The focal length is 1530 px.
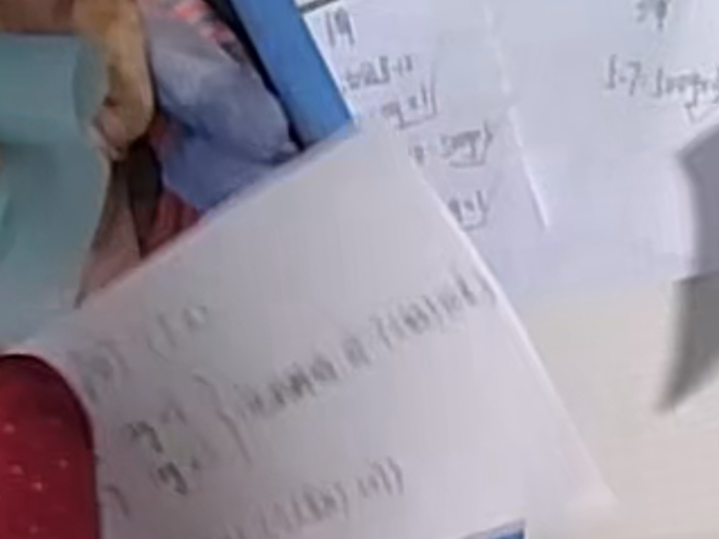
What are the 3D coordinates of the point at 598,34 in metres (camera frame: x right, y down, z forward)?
(0.063, -0.062, 0.403)

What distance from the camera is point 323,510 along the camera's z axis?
28.8 cm

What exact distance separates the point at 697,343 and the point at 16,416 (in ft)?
0.644

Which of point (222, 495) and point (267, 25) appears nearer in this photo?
point (222, 495)

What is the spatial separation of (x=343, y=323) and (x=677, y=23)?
16.8 cm

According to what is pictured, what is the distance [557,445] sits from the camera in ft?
0.865

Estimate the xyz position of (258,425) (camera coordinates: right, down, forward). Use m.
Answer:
(-0.019, 0.029, 0.291)

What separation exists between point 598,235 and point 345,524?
15.0 centimetres

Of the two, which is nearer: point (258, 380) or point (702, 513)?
point (258, 380)

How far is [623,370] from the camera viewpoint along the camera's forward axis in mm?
413

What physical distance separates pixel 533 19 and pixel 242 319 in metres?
0.158

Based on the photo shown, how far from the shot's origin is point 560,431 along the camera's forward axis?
263mm

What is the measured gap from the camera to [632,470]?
0.414m

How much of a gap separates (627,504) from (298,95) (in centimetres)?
14.6

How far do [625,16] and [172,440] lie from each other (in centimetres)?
17.8

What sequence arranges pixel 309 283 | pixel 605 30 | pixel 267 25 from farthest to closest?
pixel 605 30
pixel 267 25
pixel 309 283

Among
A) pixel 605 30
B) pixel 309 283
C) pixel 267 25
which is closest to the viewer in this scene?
pixel 309 283

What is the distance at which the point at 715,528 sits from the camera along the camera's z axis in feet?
1.352

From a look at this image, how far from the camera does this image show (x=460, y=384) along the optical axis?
270 millimetres

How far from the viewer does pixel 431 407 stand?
0.899ft

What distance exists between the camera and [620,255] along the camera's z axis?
1.338 ft

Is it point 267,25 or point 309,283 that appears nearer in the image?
point 309,283

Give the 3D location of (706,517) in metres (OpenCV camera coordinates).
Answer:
(0.095, 0.068, 0.412)
